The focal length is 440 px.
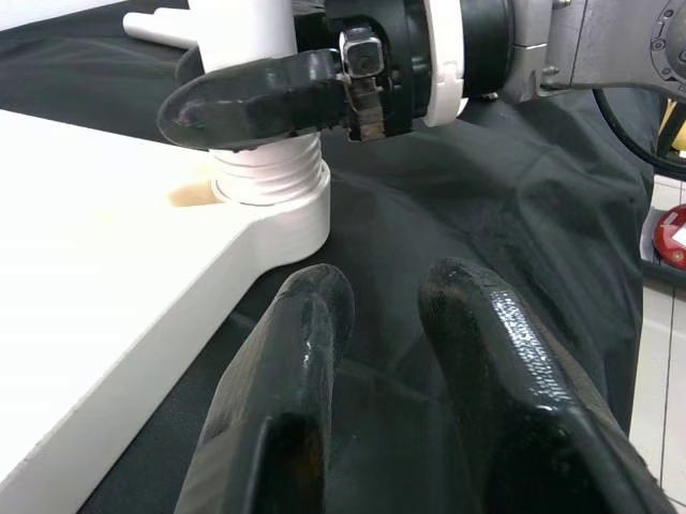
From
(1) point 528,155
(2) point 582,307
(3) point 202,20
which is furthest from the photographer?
(1) point 528,155

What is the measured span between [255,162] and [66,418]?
104 mm

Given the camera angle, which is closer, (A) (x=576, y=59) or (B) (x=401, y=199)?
(A) (x=576, y=59)

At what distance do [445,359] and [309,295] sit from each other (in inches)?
1.15

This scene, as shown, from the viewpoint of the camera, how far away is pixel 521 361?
6.1 cm

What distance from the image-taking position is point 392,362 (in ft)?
0.571

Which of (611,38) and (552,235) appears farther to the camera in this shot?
(552,235)

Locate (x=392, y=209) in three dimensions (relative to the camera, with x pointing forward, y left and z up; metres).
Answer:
(0.250, -0.027, 0.027)

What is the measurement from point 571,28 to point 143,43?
435mm

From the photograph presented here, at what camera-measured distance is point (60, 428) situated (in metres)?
0.113

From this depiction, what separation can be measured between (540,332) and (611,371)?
6.07 inches

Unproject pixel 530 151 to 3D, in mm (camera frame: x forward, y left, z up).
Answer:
(303, -128, 73)

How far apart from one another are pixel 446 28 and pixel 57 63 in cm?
41.2

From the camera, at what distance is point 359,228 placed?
0.237 m

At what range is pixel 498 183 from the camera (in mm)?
270

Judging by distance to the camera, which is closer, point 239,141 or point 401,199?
point 239,141

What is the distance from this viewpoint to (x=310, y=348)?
6.6 centimetres

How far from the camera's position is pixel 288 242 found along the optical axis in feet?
0.657

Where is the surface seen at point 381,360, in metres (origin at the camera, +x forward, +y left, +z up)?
(0.174, -0.014, -0.042)

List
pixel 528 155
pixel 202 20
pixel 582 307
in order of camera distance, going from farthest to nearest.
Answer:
1. pixel 528 155
2. pixel 582 307
3. pixel 202 20

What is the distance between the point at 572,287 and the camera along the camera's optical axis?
21.7cm

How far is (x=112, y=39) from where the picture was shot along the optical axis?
0.456 m

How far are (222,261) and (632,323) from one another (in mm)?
191
